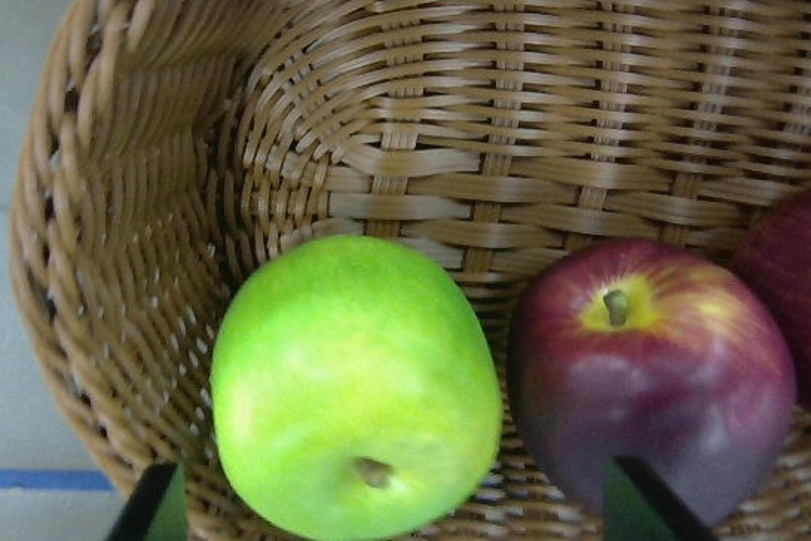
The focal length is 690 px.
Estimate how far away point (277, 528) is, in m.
0.213
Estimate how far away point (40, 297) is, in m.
0.169
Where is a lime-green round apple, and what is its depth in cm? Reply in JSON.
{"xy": [357, 391], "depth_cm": 17.0}
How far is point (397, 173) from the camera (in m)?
0.223
